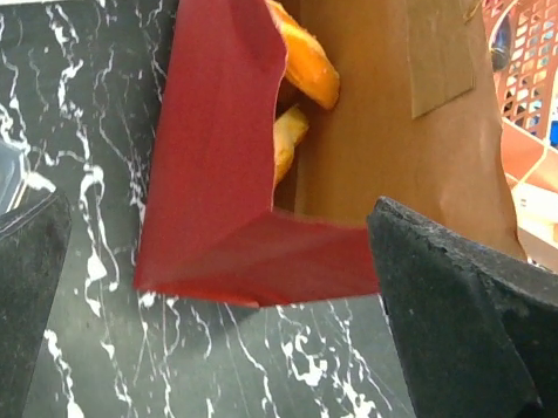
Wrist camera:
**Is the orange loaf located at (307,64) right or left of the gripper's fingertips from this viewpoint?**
right

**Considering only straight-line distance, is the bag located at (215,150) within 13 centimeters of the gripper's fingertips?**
yes

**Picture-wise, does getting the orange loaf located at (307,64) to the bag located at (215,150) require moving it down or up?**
down

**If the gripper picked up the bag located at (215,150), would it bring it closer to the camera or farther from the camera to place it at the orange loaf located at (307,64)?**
farther

